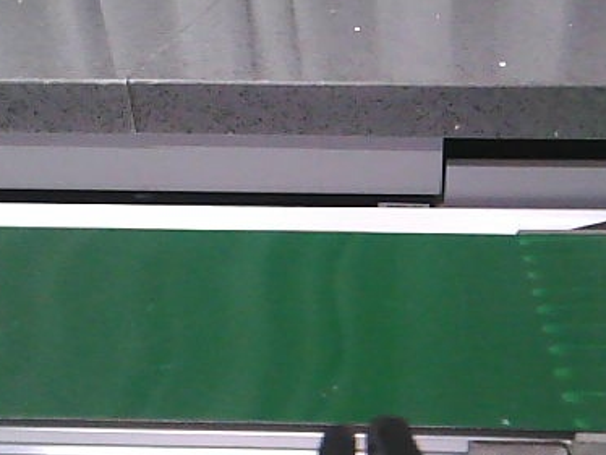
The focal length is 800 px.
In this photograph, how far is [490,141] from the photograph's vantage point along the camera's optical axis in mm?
585

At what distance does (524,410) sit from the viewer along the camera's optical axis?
27.5cm

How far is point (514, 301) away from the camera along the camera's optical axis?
1.118ft

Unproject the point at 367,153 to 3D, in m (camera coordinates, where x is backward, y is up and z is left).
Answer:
(-0.588, 0.055, -0.047)

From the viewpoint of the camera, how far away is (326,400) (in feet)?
0.943

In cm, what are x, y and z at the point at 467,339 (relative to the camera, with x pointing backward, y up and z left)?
(-31.7, -4.5, -6.6)

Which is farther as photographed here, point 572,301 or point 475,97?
point 475,97

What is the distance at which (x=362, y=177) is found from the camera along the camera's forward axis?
0.600 m

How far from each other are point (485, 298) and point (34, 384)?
18.6cm

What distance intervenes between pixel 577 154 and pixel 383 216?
0.151 metres

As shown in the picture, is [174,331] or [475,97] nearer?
[174,331]

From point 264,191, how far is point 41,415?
0.345 meters

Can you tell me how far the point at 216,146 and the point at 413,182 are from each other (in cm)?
14.9

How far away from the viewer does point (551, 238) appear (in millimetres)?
391

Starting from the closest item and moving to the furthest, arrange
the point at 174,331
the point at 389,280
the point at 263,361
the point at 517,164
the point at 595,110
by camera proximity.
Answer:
the point at 263,361
the point at 174,331
the point at 389,280
the point at 595,110
the point at 517,164

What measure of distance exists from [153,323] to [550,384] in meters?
0.164

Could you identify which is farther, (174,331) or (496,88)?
(496,88)

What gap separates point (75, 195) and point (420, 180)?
265 millimetres

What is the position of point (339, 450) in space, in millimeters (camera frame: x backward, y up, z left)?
(-101, -29, -5)

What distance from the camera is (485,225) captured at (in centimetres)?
56.7

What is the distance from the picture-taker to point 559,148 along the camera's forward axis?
58.1 cm

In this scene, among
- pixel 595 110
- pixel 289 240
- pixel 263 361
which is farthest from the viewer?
pixel 595 110

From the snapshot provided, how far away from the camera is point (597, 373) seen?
11.49 inches
